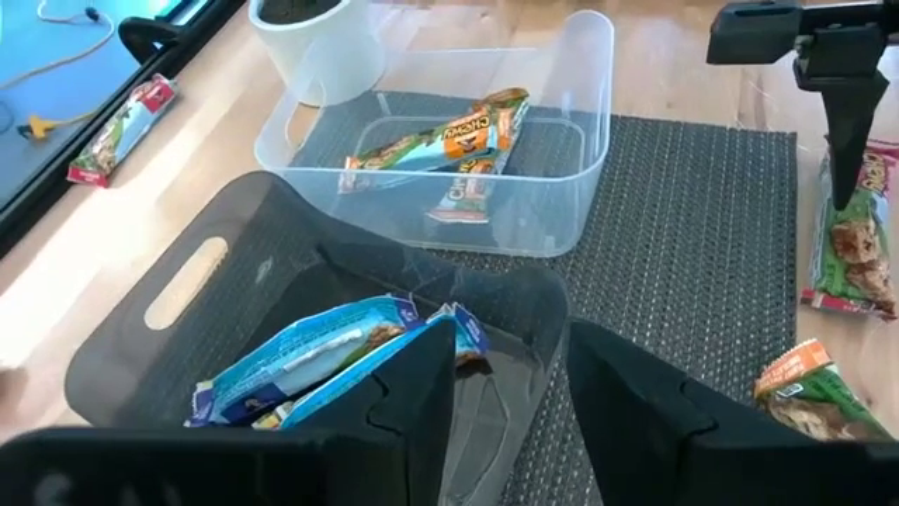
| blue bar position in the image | (323, 357) |
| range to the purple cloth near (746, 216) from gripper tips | purple cloth not found |
